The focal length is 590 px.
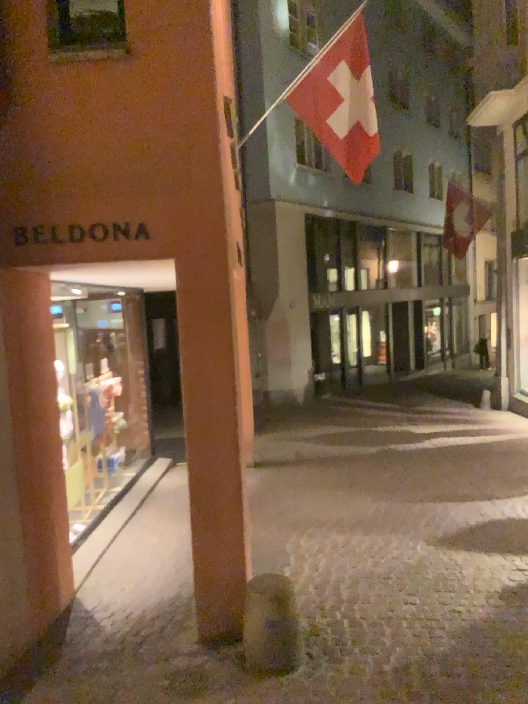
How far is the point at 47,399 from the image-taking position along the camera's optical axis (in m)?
3.63

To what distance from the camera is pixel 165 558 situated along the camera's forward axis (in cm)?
456

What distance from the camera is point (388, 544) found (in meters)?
4.76

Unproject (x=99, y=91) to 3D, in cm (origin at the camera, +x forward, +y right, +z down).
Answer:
(305, -85, -131)

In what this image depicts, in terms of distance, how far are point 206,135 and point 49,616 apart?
2.95 metres

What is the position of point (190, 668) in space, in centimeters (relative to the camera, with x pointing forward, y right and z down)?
(304, -38, 166)

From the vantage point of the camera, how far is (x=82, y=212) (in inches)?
122

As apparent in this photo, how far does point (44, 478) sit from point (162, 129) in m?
2.17

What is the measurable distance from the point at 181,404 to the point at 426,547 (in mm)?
2632

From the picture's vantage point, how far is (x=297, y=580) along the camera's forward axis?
4.14 m

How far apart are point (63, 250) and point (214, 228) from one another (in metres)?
0.81

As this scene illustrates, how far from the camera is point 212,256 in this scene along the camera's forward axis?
123 inches

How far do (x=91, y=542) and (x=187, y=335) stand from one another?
2569 millimetres

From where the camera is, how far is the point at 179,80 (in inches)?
120

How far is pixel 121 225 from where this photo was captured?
10.2ft

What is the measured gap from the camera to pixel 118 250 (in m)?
3.12

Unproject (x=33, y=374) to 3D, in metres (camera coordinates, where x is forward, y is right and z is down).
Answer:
(3.43, -1.33, 0.17)

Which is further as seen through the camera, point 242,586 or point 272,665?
point 242,586

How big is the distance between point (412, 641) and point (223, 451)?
1.49 m
